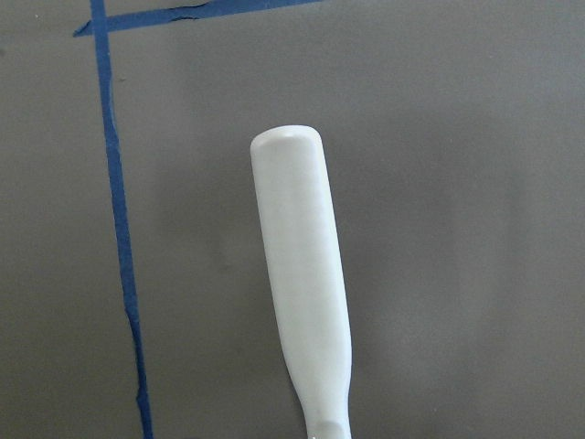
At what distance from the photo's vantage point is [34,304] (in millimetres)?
303

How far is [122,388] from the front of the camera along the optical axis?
0.301 meters

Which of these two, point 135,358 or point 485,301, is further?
point 135,358

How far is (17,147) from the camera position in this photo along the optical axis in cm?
29.7

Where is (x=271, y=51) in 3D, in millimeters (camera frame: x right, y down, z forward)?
(-15, -109, 278)

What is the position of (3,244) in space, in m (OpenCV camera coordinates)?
(-0.208, 0.019, 0.302)

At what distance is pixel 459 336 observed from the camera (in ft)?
0.916

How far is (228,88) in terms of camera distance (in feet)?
0.925

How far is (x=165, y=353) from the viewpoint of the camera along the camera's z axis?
0.975ft

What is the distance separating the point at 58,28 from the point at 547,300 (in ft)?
1.227

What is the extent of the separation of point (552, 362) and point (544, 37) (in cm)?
20.8

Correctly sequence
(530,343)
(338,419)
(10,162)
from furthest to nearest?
(10,162)
(530,343)
(338,419)

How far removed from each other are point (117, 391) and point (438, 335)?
0.228 metres

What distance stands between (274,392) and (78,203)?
0.190 metres

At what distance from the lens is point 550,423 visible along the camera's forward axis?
27.7 centimetres

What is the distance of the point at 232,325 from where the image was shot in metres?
0.292

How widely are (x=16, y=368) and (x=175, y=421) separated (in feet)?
0.405

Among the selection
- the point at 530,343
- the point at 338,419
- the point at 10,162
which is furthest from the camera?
the point at 10,162

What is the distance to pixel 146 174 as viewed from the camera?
0.952ft

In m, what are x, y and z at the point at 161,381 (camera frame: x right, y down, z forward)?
(-0.094, 0.116, 0.299)

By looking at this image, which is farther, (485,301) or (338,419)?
(485,301)

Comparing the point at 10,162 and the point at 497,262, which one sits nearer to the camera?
the point at 497,262

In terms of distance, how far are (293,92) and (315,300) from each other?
135 millimetres
